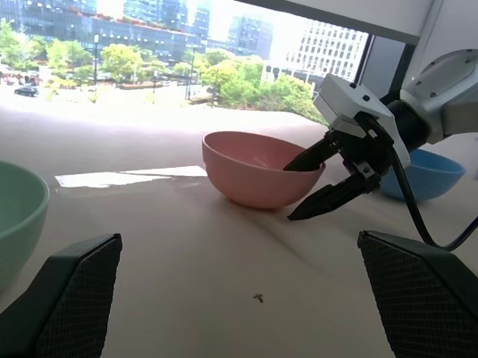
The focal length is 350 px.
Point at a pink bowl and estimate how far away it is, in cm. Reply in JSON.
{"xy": [250, 166], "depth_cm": 29.4}
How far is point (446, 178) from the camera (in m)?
0.394
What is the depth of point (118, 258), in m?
0.102
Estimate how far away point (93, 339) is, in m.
0.080
